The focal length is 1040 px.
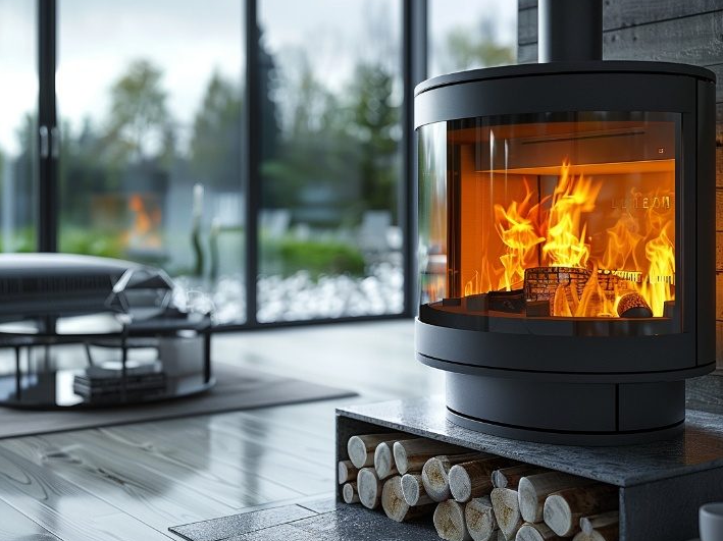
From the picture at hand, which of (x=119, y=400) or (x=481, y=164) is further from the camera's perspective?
(x=119, y=400)

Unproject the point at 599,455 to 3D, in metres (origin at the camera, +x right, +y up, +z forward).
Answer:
(0.47, -0.37, 2.06)

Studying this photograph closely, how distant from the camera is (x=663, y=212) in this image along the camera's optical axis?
215cm

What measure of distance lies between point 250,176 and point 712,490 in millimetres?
4272

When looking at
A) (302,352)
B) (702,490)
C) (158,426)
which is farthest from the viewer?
(302,352)

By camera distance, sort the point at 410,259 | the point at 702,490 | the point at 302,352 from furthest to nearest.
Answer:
the point at 410,259, the point at 302,352, the point at 702,490

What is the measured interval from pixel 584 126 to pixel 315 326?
167 inches

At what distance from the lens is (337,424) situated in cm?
252

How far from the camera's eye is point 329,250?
6264 millimetres

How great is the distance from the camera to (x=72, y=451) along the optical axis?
3050 millimetres

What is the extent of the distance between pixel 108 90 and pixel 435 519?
12.6 feet

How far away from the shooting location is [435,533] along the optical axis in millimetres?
2264

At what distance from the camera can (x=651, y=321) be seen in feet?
6.95

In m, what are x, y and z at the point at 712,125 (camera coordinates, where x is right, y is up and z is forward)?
(0.76, 0.32, 2.25)

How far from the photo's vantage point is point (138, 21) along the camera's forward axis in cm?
553

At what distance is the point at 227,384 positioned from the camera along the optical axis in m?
4.17

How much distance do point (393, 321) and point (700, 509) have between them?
4852 millimetres

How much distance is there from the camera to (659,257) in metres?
2.16

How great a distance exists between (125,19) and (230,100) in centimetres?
74

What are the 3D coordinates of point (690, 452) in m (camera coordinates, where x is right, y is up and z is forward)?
(0.66, -0.37, 2.08)

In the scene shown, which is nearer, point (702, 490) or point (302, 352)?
point (702, 490)

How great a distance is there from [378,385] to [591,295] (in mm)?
2130

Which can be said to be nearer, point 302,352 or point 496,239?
point 496,239
